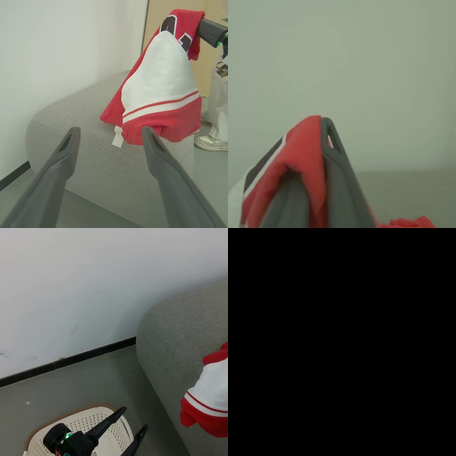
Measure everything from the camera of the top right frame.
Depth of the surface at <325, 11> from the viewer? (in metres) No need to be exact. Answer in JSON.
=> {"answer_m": 0.53}
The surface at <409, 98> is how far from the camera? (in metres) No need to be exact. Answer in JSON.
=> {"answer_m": 0.70}
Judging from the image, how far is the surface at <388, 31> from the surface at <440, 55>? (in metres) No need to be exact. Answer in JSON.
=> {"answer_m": 0.21}
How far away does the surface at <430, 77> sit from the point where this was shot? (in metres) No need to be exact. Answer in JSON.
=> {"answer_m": 0.70}
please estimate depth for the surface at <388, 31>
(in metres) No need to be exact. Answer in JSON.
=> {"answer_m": 0.61}
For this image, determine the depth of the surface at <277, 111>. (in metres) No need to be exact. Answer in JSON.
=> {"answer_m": 0.57}
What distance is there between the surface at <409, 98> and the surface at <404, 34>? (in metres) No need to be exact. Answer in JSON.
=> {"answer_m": 0.21}
